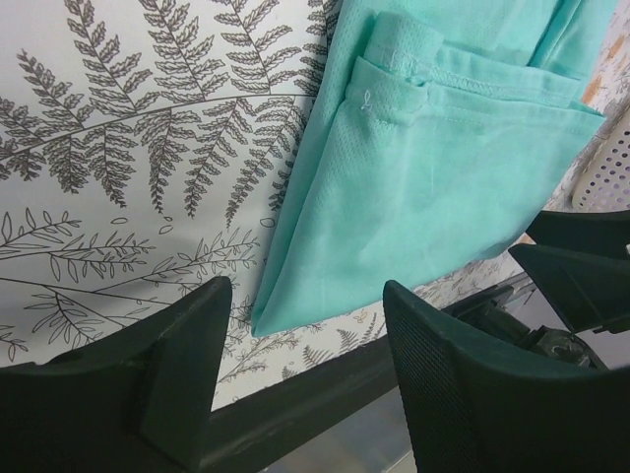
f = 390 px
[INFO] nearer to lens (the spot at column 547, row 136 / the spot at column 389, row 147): the spot at column 389, row 147
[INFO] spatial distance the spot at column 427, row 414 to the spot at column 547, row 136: 10 inches
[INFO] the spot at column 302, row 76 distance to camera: 5 inches
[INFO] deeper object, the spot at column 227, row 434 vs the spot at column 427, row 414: the spot at column 227, row 434
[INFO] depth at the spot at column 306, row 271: 7 inches
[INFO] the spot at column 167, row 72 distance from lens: 4 inches
